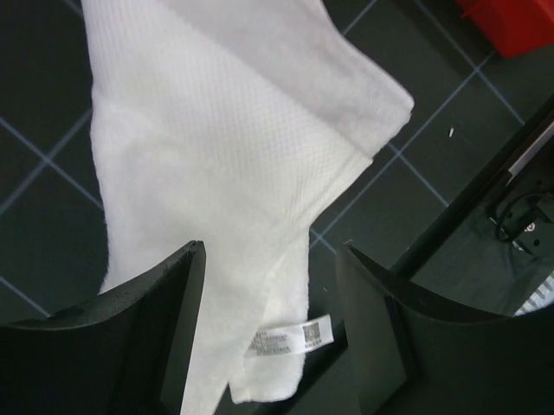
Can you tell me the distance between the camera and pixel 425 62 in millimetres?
300

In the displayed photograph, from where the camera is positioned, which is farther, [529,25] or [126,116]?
[529,25]

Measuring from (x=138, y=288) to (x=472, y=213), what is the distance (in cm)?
31.7

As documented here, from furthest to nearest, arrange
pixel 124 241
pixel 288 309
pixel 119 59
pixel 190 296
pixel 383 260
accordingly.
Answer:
pixel 383 260 > pixel 288 309 > pixel 124 241 > pixel 119 59 > pixel 190 296

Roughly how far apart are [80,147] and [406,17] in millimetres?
302

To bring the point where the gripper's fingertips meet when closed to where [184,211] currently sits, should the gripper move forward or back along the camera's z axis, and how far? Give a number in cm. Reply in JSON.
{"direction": "forward", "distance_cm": 8.6}

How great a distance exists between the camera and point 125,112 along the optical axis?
22.6cm

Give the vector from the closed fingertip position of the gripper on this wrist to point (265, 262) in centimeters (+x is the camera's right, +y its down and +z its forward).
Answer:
(-0.7, 2.4, 12.3)

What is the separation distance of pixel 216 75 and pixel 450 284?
280 mm

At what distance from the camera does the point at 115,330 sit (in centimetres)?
6.5

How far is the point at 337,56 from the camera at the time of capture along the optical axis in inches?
10.01

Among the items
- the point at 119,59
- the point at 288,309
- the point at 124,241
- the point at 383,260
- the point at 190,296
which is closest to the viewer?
the point at 190,296

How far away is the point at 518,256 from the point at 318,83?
0.848 feet

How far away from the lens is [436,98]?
12.02 inches

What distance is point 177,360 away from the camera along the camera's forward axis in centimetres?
10.7

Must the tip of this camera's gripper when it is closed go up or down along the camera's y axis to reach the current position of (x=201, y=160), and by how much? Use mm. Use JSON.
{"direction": "up", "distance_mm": 52}

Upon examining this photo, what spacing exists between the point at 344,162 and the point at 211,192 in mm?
102

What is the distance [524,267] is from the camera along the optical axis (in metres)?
0.329

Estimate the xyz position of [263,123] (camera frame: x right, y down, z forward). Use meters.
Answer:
(-0.010, -0.060, 0.238)

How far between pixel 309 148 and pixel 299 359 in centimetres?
18.4

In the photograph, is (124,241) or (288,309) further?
(288,309)

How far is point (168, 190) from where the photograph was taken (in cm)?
23.3

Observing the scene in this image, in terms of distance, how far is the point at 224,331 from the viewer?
26.3 cm

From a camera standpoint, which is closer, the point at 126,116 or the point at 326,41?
the point at 126,116

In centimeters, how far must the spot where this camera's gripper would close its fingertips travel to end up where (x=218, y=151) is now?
11.1

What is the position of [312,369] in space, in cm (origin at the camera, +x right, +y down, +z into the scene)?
(3.4, 15.4, 32.5)

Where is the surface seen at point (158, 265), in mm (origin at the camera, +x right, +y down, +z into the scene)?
(-40, 19, 113)
